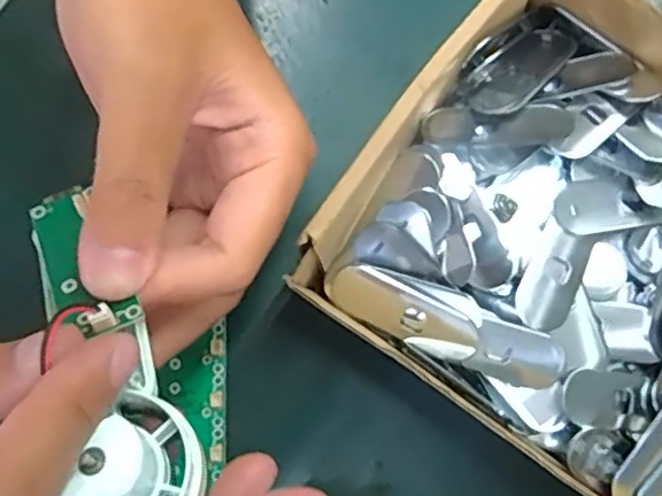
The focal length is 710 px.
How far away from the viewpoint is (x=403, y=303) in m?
0.23

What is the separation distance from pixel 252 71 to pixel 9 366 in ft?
0.32

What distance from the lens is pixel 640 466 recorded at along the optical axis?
0.22 m

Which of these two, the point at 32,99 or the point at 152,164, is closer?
the point at 152,164

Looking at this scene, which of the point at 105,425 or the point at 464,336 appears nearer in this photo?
the point at 105,425

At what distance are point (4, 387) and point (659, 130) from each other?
214 mm

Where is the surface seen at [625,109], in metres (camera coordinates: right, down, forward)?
(0.103, -0.048, 0.243)

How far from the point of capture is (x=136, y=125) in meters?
0.18

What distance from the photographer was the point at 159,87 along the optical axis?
0.18 meters

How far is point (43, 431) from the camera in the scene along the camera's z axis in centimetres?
14.4

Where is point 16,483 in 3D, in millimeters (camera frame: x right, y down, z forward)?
(-59, 44, 136)

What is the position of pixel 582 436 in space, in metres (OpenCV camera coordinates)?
(0.080, 0.060, 0.221)

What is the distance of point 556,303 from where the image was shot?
0.23 m

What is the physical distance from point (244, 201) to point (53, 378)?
0.07 m

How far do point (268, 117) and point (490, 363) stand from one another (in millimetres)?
107

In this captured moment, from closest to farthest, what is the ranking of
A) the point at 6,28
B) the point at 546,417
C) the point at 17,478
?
the point at 17,478
the point at 546,417
the point at 6,28

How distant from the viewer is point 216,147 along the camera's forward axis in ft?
0.68

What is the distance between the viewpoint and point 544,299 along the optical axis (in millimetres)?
235

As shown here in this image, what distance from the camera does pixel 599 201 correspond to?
23.8 centimetres

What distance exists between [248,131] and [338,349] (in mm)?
100

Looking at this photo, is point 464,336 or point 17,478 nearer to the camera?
point 17,478

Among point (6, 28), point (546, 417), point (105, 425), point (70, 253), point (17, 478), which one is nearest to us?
point (17, 478)

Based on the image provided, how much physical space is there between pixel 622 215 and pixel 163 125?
15.3 cm
